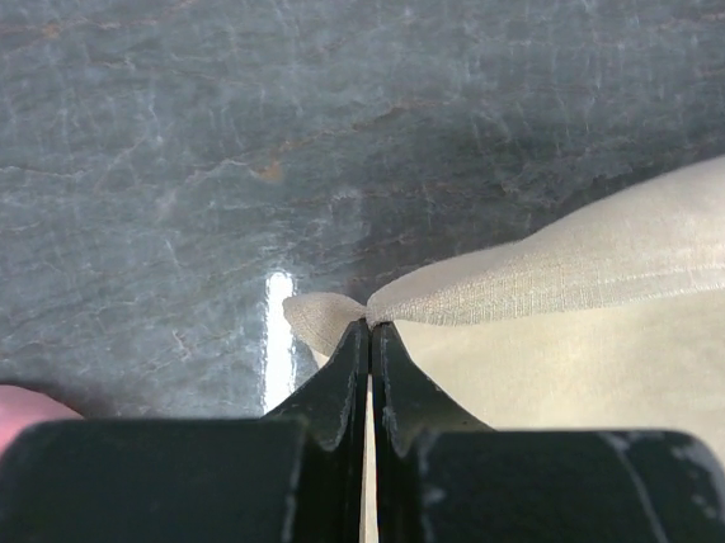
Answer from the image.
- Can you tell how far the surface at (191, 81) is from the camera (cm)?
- About 35.4 centimeters.
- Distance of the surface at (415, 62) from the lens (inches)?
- About 13.8 inches.
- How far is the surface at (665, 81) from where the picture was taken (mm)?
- About 351 millimeters.
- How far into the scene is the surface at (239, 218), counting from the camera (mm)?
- About 360 millimeters.
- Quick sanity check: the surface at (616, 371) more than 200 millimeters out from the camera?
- Yes.
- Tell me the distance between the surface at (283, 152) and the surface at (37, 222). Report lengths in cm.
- About 18.4 centimeters.
